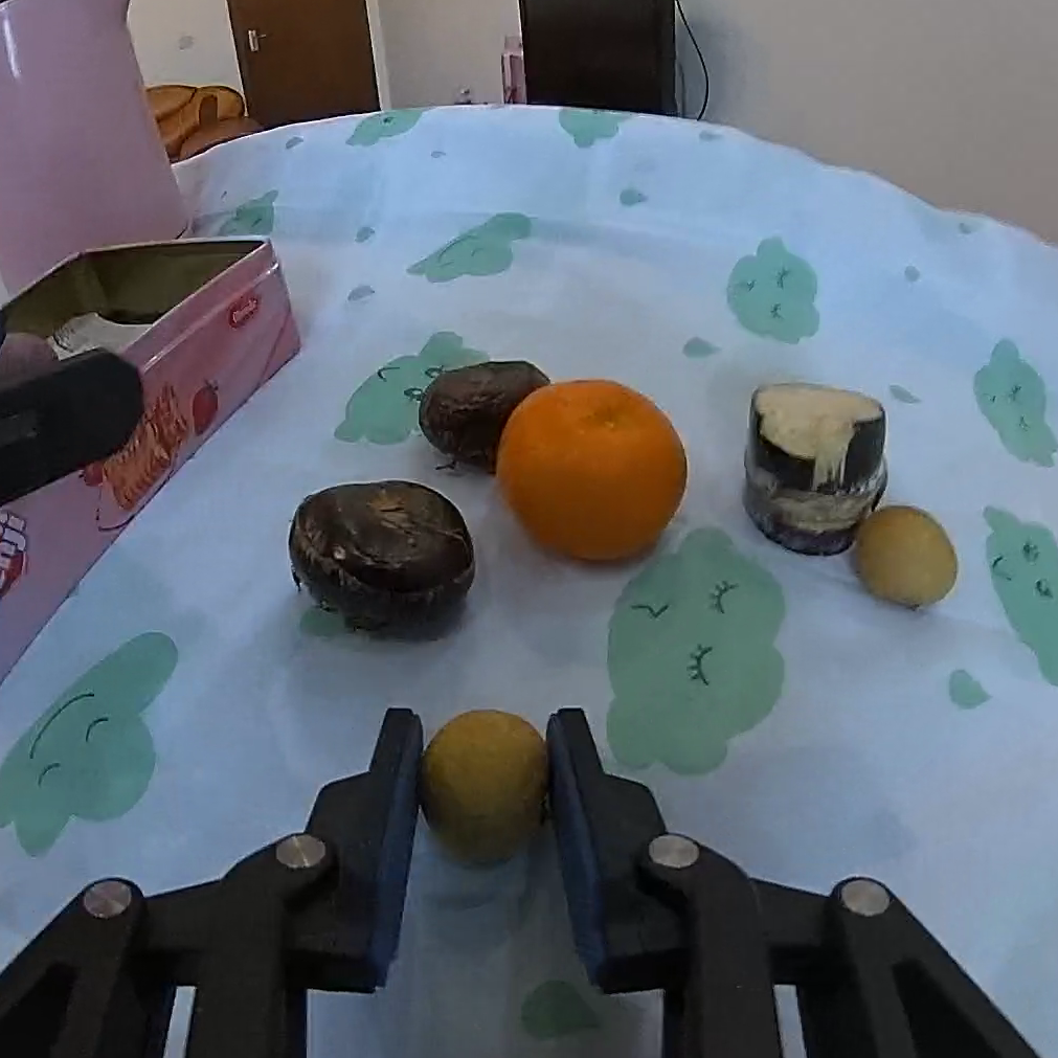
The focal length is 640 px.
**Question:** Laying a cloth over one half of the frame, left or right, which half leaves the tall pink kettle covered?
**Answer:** Left.

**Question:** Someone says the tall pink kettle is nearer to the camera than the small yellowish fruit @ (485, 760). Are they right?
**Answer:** No.

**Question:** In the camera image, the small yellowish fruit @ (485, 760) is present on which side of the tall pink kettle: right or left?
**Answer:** Right.

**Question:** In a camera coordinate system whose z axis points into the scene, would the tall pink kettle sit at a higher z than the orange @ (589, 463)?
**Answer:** Yes.

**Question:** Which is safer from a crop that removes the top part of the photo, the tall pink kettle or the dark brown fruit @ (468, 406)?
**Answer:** The dark brown fruit.

